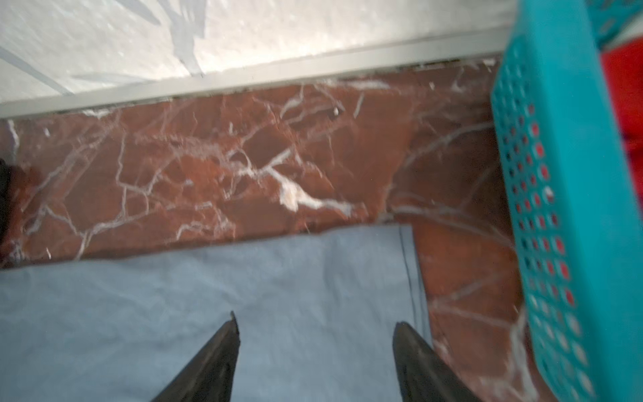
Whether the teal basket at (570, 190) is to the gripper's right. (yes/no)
Yes
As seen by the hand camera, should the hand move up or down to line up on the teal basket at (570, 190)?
Up
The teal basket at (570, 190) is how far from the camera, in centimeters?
9.4cm
